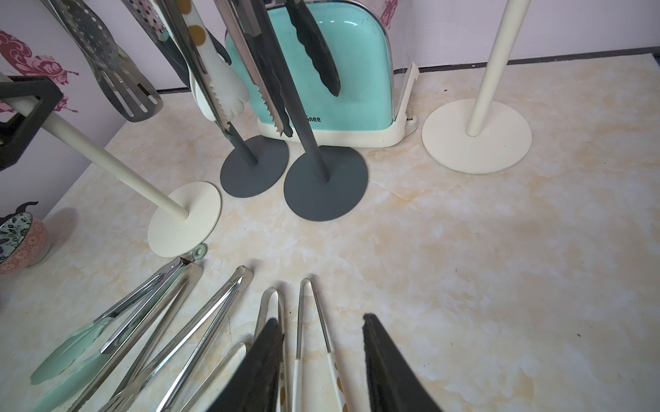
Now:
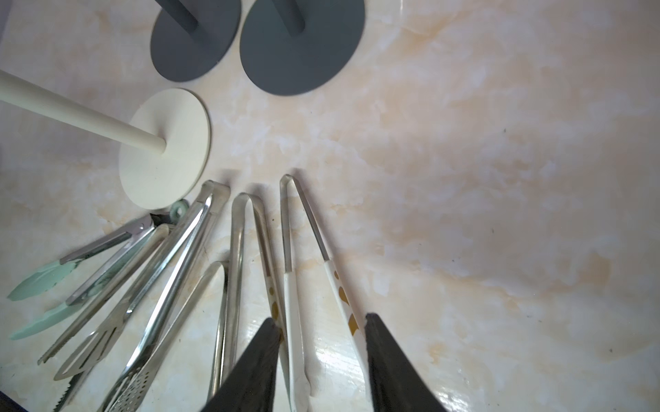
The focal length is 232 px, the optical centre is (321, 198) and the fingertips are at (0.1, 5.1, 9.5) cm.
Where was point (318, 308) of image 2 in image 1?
[318, 398]
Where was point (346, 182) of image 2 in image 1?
[348, 290]
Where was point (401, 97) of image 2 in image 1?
[389, 236]
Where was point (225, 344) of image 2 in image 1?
out of view
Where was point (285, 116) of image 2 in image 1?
[309, 234]
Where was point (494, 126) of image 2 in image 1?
[449, 266]
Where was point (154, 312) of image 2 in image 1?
[171, 387]
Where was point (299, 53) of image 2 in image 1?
[324, 194]
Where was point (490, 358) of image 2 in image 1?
out of view
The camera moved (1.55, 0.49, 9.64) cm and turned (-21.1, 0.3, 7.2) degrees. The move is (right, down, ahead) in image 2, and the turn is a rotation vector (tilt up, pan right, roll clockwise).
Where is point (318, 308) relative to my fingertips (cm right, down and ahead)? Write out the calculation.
In image 1: (318, 398)
Lens distortion: small, but non-square pixels can throw off triangulation
Depth: about 19.8 cm
Right of the camera: about -0.3 cm
Down from the camera: about 8.8 cm
Offset = (right, down, depth) - fingertips = (-0.3, 8.8, 19.8) - (0.1, 5.1, 9.5) = (-0.4, 3.7, 10.3) cm
Between the fingers? no
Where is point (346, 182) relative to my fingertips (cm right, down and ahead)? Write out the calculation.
In image 1: (348, 290)
Lens distortion: small, but non-square pixels can throw off triangulation
Depth: about 20.6 cm
Right of the camera = (x - centre x) * depth / focal length = (346 - 321) * 20.6 / 232 = 2.2 cm
Down from the camera = (y - centre y) * depth / focal length = (182 - 198) * 20.6 / 232 = -1.4 cm
Offset = (right, down, depth) - fingertips = (2.2, -1.4, 20.6) - (0.1, 5.1, 9.5) = (2.1, -6.5, 11.1) cm
Between the fingers? no
